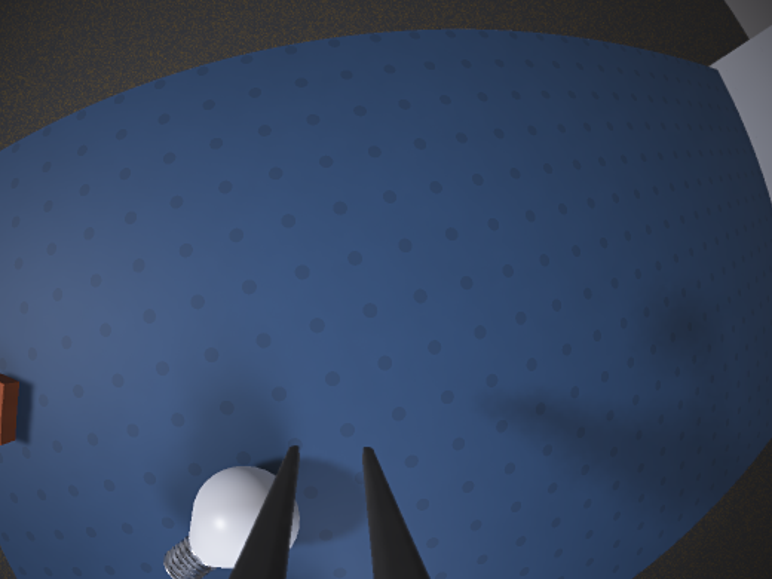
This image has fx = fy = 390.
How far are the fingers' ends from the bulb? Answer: Distance from the claw tips to the bulb is estimated at 3.5 inches.
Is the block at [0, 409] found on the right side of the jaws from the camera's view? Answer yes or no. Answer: No.
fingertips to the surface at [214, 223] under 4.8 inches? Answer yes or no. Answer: No.
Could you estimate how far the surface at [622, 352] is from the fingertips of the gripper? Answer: The surface at [622, 352] is located 10.3 inches from the end effector's fingertips.
